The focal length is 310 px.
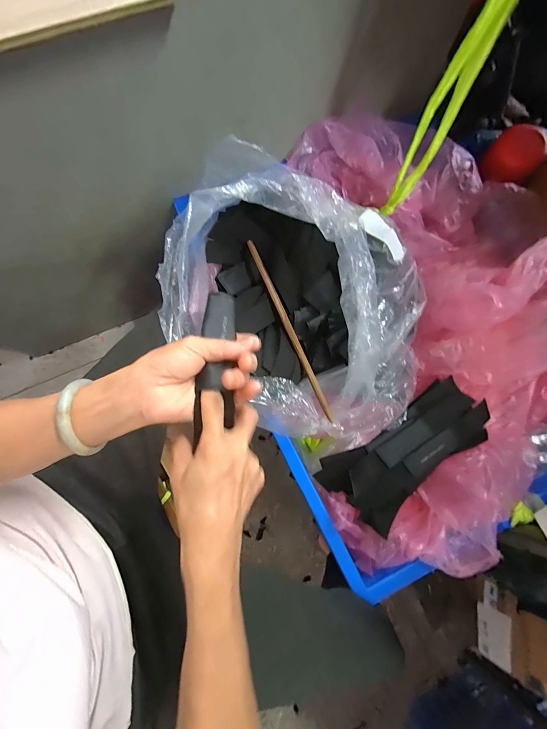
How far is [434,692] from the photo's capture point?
0.83 metres

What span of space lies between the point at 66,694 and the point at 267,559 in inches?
30.29

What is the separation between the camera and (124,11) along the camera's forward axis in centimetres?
33.3

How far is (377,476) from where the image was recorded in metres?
0.53

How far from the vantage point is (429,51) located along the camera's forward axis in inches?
22.64

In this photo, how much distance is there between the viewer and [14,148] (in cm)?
47.2

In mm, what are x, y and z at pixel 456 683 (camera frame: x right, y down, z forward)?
(479, 834, 817)

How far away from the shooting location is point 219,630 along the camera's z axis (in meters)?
0.24

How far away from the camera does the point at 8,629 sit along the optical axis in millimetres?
201

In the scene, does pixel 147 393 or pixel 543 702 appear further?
pixel 543 702

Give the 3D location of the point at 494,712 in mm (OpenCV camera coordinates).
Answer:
(510, 804, 722)

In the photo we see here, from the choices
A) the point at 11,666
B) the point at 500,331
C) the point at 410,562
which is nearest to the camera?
the point at 11,666

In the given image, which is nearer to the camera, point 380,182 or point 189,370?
point 189,370

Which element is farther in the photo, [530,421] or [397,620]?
[397,620]

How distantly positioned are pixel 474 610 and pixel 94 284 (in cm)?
118.4

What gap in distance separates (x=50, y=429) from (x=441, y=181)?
762 mm

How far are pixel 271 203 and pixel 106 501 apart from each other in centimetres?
49.8

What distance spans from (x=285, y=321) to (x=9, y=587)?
44.7cm

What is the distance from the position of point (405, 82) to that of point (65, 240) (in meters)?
0.76

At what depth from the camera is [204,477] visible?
25.8cm

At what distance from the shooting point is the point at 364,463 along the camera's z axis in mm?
543

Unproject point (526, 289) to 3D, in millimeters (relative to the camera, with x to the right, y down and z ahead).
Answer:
(399, -119, 493)

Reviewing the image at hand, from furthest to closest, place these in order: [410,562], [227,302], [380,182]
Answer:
[380,182], [410,562], [227,302]
